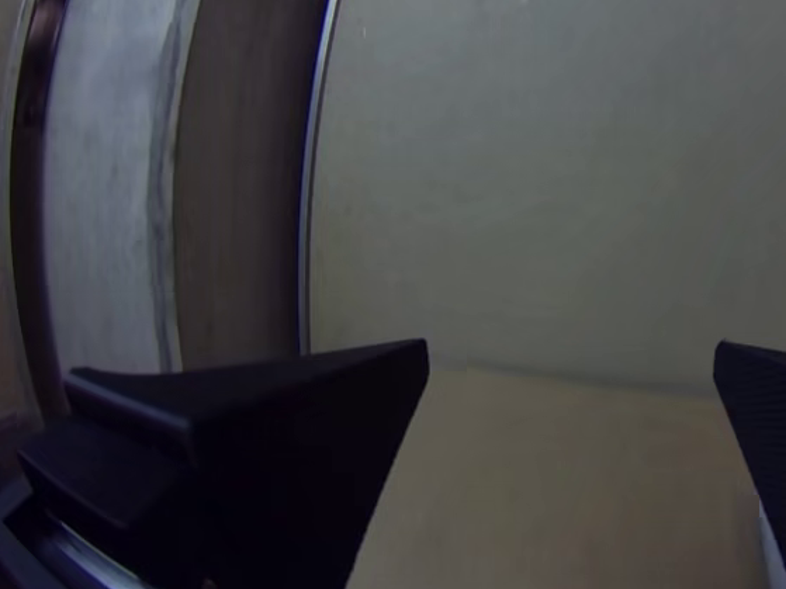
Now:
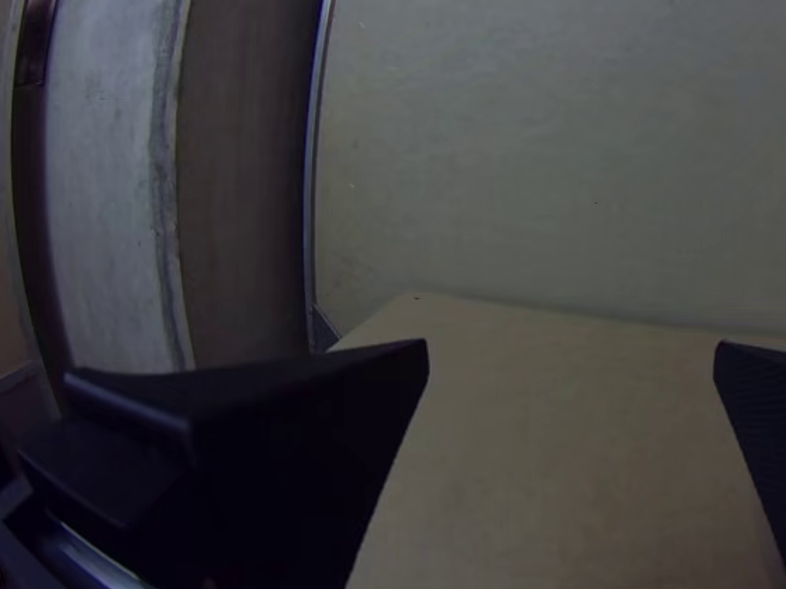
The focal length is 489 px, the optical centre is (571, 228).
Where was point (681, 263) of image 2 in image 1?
[673, 325]
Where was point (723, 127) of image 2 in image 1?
[712, 189]
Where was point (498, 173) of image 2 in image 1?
[491, 240]
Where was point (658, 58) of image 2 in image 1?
[647, 123]
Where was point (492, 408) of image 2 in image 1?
[490, 475]
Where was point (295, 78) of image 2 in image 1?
[290, 141]
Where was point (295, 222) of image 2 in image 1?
[291, 284]
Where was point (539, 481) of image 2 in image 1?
[537, 547]
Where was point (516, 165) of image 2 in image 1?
[509, 232]
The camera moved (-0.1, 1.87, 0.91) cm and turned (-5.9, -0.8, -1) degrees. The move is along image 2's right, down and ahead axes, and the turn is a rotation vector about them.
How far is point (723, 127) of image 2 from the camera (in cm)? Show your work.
Match in image 1: (712, 189)
Lens distortion: too large to triangulate
Depth ≈ 54.2 cm
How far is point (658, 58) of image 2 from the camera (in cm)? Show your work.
Match in image 1: (647, 123)
Lens distortion: too large to triangulate
Depth ≈ 53.6 cm
